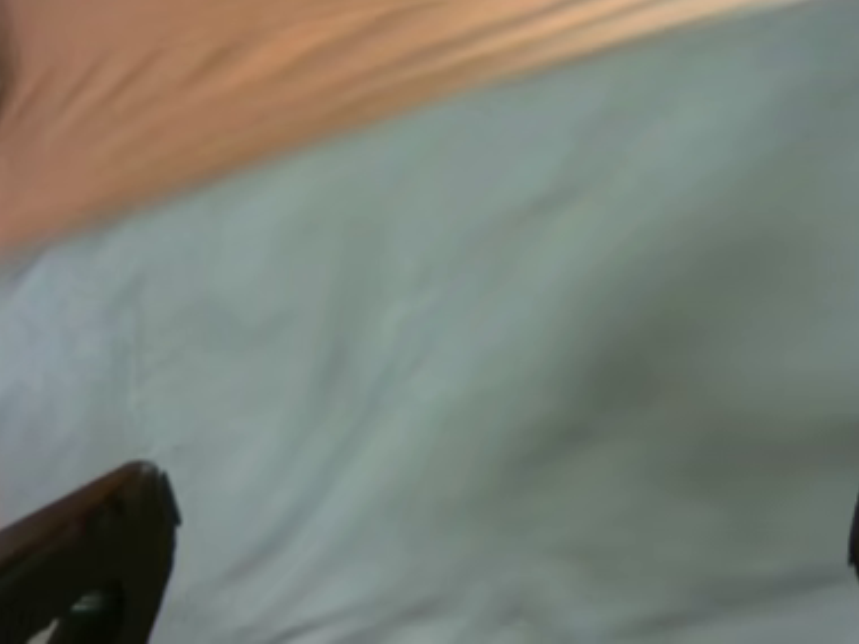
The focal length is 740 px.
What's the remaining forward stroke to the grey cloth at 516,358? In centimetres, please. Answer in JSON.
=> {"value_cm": 17.2}
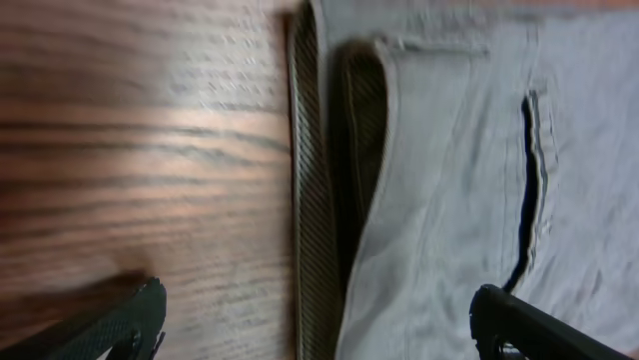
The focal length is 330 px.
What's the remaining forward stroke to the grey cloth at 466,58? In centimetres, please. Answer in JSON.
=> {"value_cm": 4.0}
